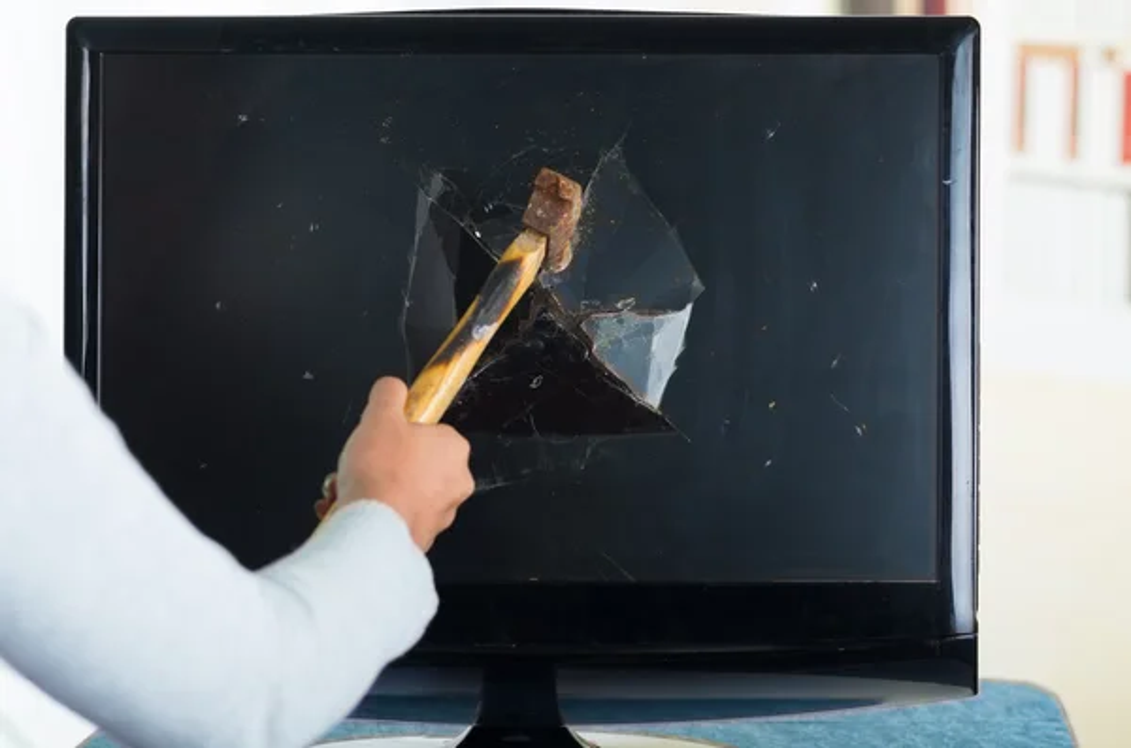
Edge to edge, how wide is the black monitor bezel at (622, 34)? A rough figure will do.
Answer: 0.5 metres.
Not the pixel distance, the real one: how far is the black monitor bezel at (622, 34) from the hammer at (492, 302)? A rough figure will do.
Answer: 0.2 metres.
